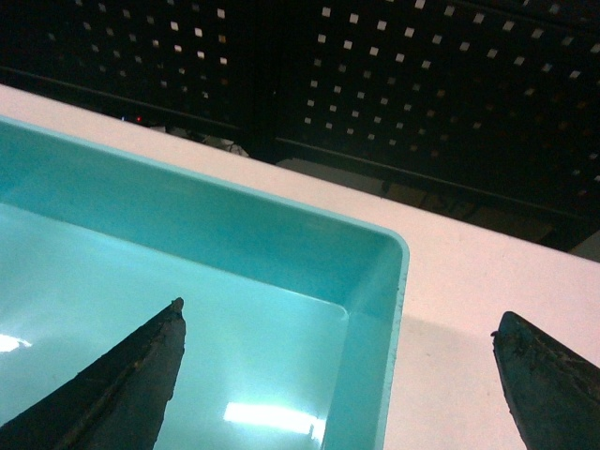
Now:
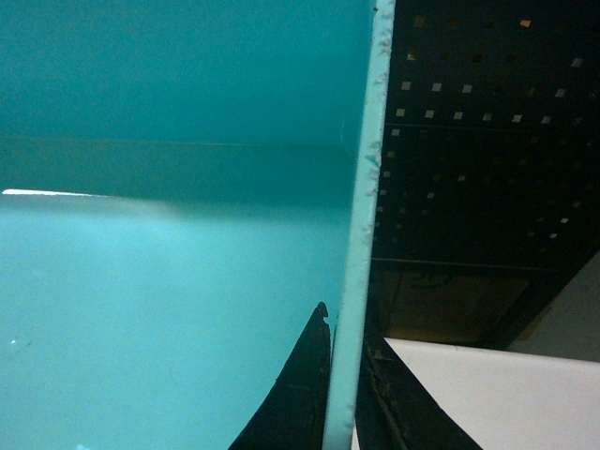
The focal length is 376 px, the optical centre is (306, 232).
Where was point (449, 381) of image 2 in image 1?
[498, 259]
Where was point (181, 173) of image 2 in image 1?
out of view
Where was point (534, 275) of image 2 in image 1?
[568, 216]
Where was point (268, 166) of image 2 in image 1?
out of view
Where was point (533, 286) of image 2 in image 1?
[562, 229]
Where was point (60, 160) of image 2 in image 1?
out of view
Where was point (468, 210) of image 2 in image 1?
[527, 127]
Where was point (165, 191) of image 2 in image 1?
out of view
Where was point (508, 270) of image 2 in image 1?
[543, 206]
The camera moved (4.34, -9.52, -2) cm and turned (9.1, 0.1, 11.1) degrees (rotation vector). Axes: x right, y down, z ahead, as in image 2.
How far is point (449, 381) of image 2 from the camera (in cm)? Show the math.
Same point in image 1: (498, 259)
Lens distortion: small
Corrected for the turn = (498, 259) rotated by (-9.1, -0.1, -11.1) degrees = (508, 281)
Parallax in y = 281 − 381 = -100 px
Pixels from centre = 281 − 232 = 49 px
Depth = (focal length × move down − pixels from centre × move ahead) / parallax = (376 × (-9.52) − 49 × (-2)) / (-100) = (-3579.52 − (-98)) / (-100) = -3481.52 / (-100) = 34.8 cm
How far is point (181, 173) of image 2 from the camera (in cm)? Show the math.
Same point in image 1: out of view, so can't triangulate
Estimated depth ≈ 17.7 cm
